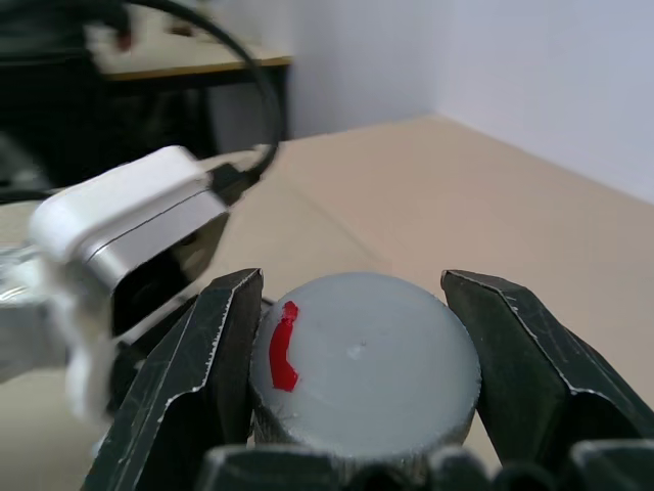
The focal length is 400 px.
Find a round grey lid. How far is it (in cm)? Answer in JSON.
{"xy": [364, 370], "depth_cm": 7.6}
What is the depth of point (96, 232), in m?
0.107
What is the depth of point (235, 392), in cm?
7.0
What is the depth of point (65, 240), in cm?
10.4
